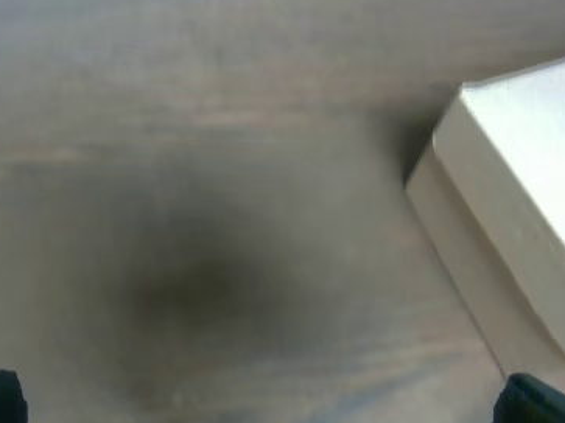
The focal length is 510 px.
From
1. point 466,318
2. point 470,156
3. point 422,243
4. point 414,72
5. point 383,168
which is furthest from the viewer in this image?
point 414,72

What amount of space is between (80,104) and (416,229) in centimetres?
25.1

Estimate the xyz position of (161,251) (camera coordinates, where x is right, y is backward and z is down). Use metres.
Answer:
(-0.076, -0.313, 0.025)

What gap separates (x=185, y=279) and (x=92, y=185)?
0.306 ft

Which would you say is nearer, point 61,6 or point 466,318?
point 466,318

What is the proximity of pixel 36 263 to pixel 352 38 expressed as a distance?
285 mm

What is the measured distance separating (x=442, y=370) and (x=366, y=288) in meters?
0.06

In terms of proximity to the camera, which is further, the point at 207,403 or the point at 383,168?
the point at 383,168

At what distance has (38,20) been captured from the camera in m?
0.40

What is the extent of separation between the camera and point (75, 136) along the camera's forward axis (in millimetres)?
349

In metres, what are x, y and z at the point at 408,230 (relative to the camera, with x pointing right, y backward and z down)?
(0.080, -0.329, 0.013)

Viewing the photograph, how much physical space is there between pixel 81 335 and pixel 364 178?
20.5 cm

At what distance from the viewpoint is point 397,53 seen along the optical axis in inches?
15.65

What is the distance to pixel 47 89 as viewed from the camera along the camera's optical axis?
0.37 meters

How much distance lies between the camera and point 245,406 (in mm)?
275

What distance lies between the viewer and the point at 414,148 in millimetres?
359

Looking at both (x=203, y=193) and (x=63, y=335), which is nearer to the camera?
(x=63, y=335)

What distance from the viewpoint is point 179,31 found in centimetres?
39.8

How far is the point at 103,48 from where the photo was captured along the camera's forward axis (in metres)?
0.39

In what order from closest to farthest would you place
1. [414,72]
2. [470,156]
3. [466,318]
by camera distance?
1. [470,156]
2. [466,318]
3. [414,72]

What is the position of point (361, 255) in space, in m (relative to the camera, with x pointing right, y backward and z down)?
(0.049, -0.319, 0.028)

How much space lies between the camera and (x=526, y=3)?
43.0cm

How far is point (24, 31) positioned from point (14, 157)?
12.0 centimetres
